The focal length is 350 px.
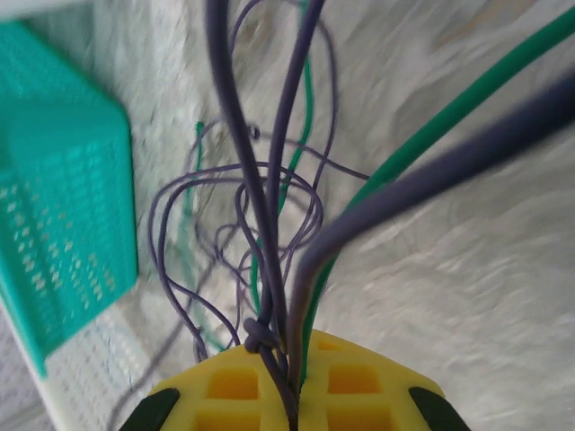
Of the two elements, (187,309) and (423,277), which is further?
(187,309)

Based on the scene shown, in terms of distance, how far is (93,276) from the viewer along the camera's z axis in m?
0.295

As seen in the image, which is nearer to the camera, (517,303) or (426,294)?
(517,303)

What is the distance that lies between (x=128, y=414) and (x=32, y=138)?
0.295 metres

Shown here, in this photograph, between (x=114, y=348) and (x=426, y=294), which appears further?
(x=114, y=348)

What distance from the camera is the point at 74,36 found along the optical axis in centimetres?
28.1

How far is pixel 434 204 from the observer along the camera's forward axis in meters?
0.118

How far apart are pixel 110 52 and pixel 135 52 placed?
0.130 ft

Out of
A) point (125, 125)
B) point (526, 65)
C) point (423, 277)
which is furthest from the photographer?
point (125, 125)

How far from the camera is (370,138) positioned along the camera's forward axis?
126 millimetres

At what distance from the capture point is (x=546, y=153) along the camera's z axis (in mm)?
92

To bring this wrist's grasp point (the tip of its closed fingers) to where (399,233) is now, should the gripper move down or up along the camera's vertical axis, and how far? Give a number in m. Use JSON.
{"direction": "up", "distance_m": 0.029}

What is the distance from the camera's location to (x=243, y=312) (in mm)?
232

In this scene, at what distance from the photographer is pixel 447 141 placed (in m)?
0.108

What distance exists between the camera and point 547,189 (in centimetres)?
9.4

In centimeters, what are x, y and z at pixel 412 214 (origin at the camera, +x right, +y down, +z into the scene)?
(4.4, -0.1, 12.4)

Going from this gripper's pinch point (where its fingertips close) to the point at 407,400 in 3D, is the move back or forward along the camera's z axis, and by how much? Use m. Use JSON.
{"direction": "back", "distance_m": 0.035}

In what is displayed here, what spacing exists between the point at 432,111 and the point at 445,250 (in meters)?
0.047

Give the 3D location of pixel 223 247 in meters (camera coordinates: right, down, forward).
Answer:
(-0.042, 0.020, 0.223)

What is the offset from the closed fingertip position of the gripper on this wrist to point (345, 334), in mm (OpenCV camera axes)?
(26, 22, 76)

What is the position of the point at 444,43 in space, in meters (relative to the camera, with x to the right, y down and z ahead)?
(0.045, -0.050, 0.100)

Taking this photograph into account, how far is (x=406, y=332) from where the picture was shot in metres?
0.143

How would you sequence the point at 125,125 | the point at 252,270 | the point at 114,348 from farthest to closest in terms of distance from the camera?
1. the point at 114,348
2. the point at 125,125
3. the point at 252,270

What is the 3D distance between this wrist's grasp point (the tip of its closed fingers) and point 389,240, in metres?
0.062

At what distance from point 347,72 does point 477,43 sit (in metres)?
0.043

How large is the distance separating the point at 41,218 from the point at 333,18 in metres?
0.216

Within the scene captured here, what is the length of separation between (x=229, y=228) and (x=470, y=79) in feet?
0.491
